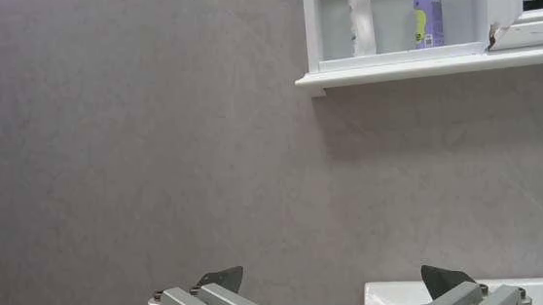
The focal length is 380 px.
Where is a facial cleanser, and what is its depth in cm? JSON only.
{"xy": [362, 14], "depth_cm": 62.6}
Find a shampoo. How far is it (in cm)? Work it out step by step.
Position in the image: (427, 12)
Edges: (414, 12), (440, 11)
Size in the image = √((440 − 414)² + (12 − 11)²) = 26 px
Physical size ≈ 4.1 cm
Distance from the camera = focal length × physical size / size in the image = 380 × 4.1 / 26 = 59.9 cm
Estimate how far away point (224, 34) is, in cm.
75.2
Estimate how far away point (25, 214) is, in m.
0.882
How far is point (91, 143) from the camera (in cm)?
83.1
